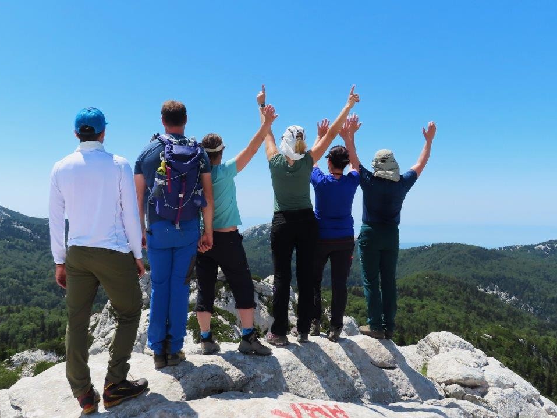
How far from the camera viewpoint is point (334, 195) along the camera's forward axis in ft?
30.8

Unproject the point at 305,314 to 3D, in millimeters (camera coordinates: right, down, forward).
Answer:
(679, 2767, 9478)

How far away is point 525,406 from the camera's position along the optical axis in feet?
41.0

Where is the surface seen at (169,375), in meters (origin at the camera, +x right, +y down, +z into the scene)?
(-2.29, 3.49, 7.27)

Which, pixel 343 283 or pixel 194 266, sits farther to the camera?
pixel 343 283

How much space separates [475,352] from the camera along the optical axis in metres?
17.2

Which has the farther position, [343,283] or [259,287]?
[259,287]

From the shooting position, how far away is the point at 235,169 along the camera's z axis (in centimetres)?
742

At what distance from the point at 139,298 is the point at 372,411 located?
5060 millimetres

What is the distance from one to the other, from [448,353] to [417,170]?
865 cm

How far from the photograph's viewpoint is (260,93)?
27.2 ft

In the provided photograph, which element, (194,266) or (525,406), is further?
(525,406)

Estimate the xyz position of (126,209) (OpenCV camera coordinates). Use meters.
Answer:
(-2.62, 0.01, 5.90)

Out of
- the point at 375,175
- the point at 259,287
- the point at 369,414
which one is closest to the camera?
the point at 369,414

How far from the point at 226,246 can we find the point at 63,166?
3.48m

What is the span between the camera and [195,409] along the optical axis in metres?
6.23

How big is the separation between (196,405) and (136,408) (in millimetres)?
1078

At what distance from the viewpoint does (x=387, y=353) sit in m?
10.9

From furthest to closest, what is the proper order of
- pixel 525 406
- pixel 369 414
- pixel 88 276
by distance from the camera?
pixel 525 406 → pixel 369 414 → pixel 88 276

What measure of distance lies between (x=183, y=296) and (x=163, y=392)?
1.87m

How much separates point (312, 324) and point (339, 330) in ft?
3.29

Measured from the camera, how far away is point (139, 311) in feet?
21.4

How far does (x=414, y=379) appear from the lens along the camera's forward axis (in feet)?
35.5
